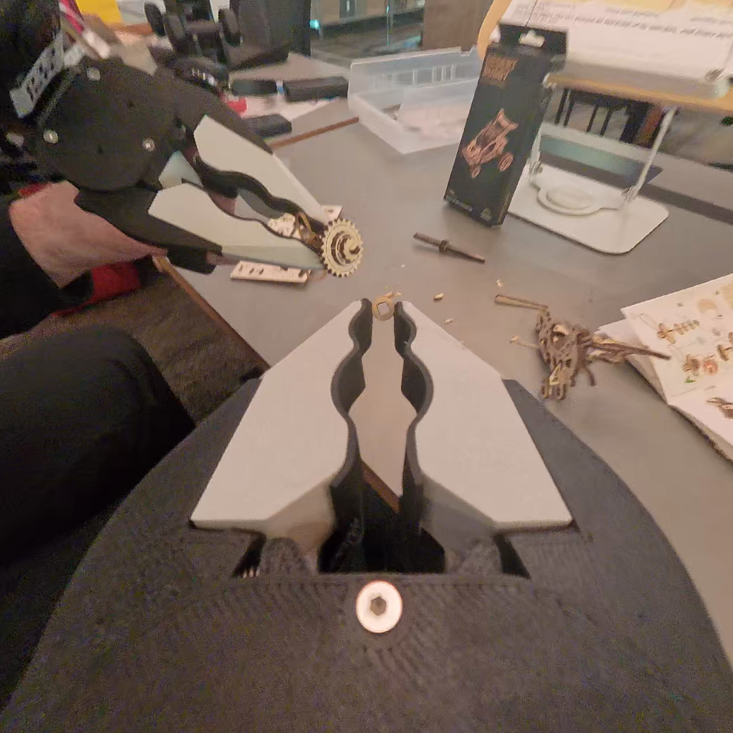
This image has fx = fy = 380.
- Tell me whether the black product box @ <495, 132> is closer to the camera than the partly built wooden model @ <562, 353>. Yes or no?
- No.
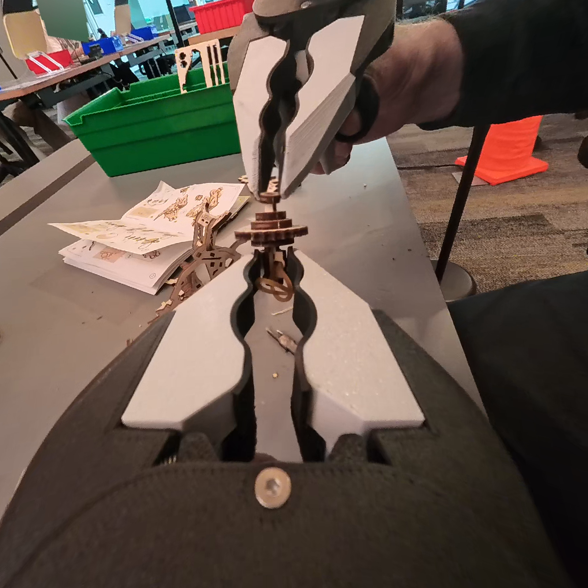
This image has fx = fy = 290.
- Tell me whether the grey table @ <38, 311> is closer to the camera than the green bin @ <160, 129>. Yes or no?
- Yes.
